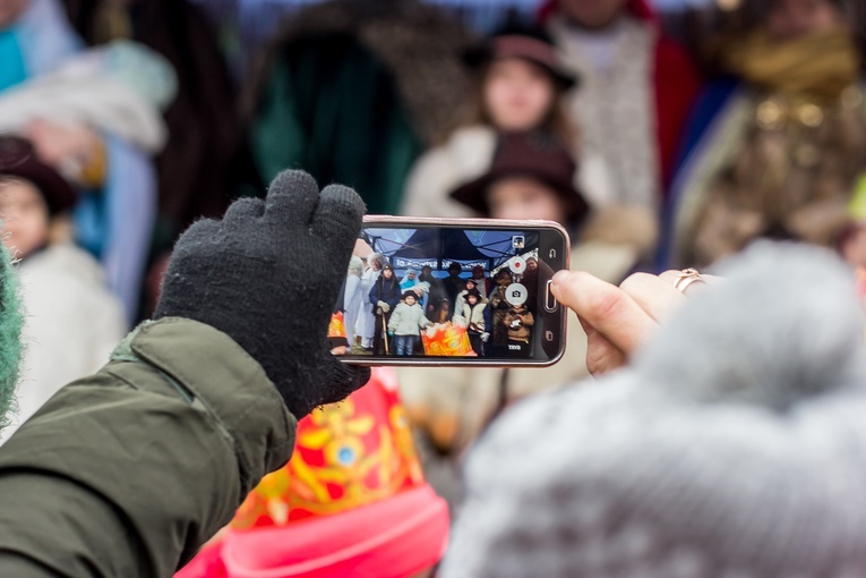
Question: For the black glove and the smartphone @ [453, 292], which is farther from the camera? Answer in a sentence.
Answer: That would be the smartphone.

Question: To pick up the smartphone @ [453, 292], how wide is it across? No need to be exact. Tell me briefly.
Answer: Maybe 8 centimeters.

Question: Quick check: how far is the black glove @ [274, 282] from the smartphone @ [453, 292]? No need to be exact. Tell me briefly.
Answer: Roughly 16 centimeters in a straight line.

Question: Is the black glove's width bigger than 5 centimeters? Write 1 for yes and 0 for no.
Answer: 1

